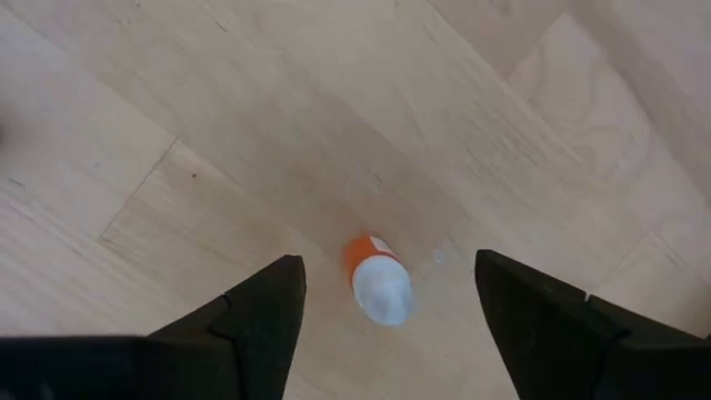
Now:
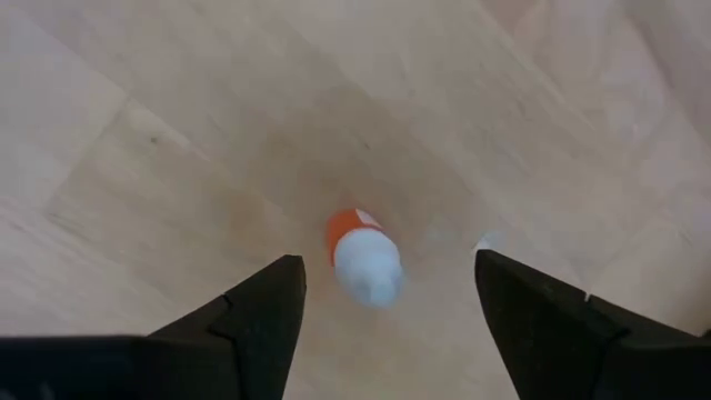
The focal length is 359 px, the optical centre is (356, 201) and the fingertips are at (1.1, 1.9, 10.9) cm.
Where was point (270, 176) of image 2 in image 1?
[293, 205]
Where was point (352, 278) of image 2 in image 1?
[368, 299]
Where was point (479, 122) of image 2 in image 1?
[478, 157]
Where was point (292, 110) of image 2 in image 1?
[312, 147]
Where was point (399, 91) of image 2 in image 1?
[405, 130]
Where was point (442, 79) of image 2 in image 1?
[444, 119]
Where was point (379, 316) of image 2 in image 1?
[392, 335]
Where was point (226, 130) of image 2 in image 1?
[255, 166]
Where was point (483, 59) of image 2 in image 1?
[482, 102]
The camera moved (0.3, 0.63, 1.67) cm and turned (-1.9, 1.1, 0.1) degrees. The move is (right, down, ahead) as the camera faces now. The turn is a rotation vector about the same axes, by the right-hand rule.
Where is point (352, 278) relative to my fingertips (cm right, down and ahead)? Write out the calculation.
In image 1: (368, 299)
Lens distortion: small
Without the rotation = (368, 299) rotated by (1.9, -1.1, -0.1) degrees = (361, 286)
Disparity in x = 361 - 352 = 9 px, too small to triangulate
Depth ≈ 9.9 cm
Right of the camera = (x - centre x) * depth / focal length = (352 - 356) * 9.9 / 359 = -0.1 cm
Down from the camera = (y - centre y) * depth / focal length = (278 - 201) * 9.9 / 359 = 2.1 cm
Offset = (right, down, depth) - fingertips = (-0.1, 2.1, 9.9) - (1.1, 1.9, 10.9) = (-1.2, 0.2, -1.0) cm
Is that point where the fingertips would close? yes
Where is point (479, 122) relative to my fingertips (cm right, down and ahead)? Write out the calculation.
In image 1: (478, 157)
Lens distortion: small
Without the rotation = (478, 157) rotated by (1.9, -1.1, -0.1) degrees = (471, 145)
Disparity in y = 145 - 122 = 23 px
Pixels from centre = 145 - 201 = -56 px
Depth = (focal length * move down - pixels from centre * move ahead) / disparity = (359 * 0.63 - (-56) * 1.67) / 23 = (226.17 - (-93.52)) / 23 = 319.69 / 23 = 13.9 cm
Right of the camera = (x - centre x) * depth / focal length = (479 - 356) * 13.9 / 359 = 4.8 cm
Down from the camera = (y - centre y) * depth / focal length = (122 - 201) * 13.9 / 359 = -3.1 cm
Offset = (right, down, depth) - fingertips = (4.8, -3.1, 13.9) - (1.1, 1.9, 10.9) = (3.7, -5.0, 3.0) cm
Is that point where the fingertips would close? no
